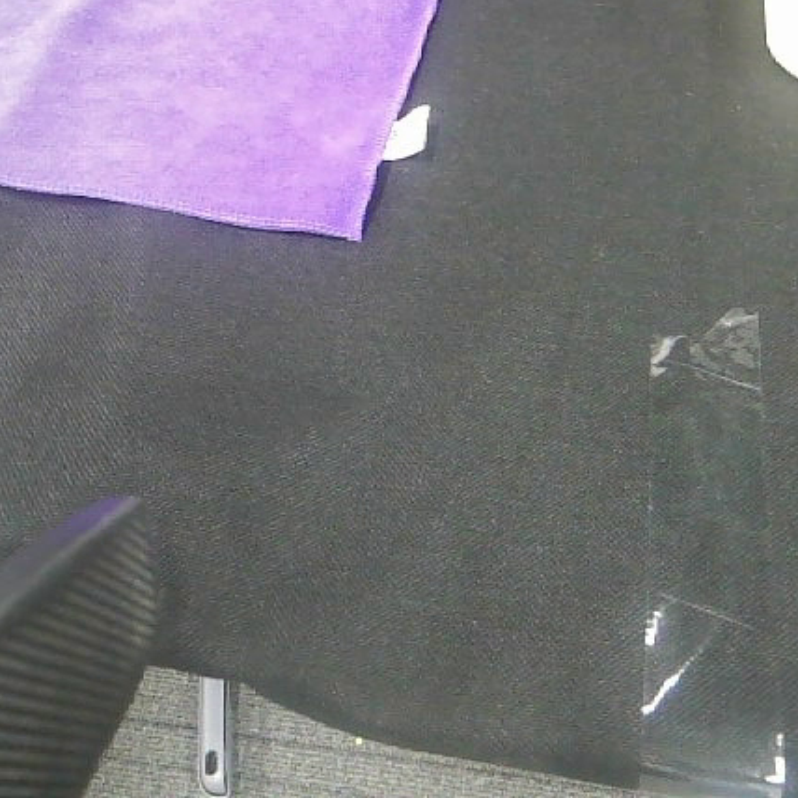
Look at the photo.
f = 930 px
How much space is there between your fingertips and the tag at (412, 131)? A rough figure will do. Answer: Looks like 15 inches.
